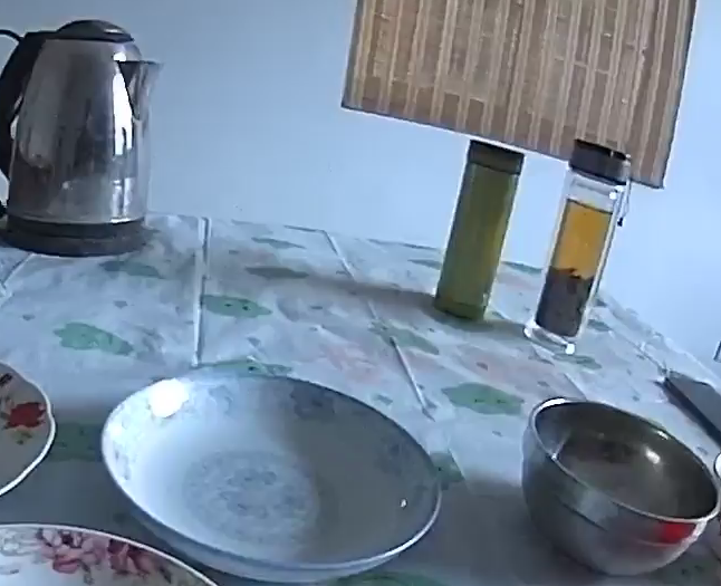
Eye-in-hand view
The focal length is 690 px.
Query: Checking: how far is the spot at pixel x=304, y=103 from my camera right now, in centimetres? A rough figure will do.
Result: around 193 centimetres
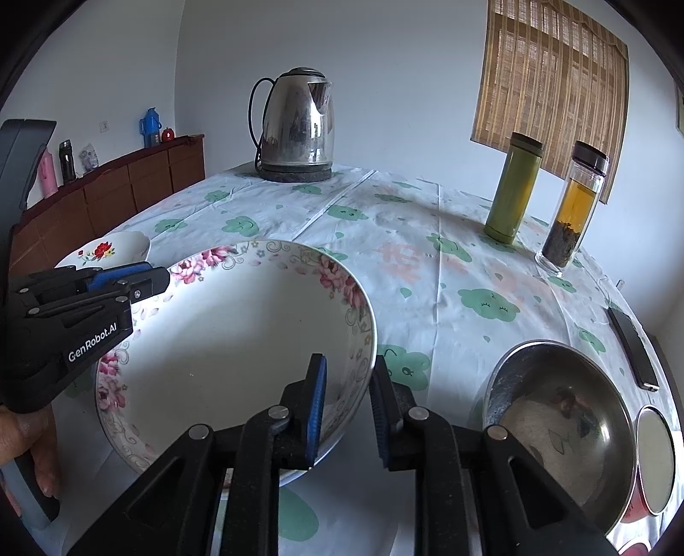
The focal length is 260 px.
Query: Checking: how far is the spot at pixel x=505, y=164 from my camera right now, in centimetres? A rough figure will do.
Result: around 33 centimetres
